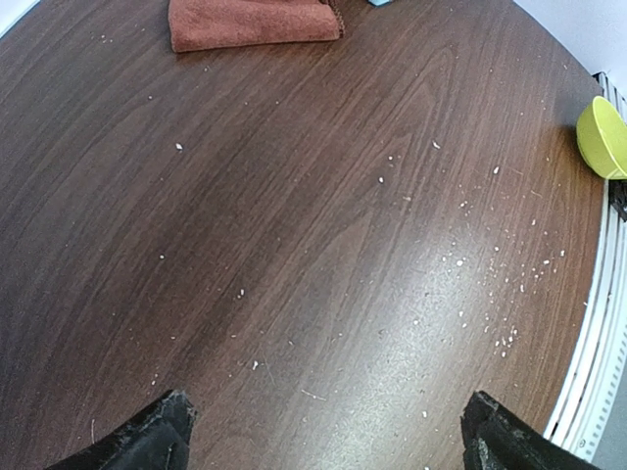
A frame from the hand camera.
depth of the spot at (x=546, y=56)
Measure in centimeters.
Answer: The camera is 35.3cm from the spot at (x=546, y=56).
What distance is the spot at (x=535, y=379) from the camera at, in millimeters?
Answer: Maybe 247mm.
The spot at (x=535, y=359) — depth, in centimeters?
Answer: Its depth is about 25.1cm.
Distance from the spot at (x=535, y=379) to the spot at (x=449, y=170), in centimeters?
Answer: Best guess: 21.1cm.
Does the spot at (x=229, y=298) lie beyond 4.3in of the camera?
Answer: yes
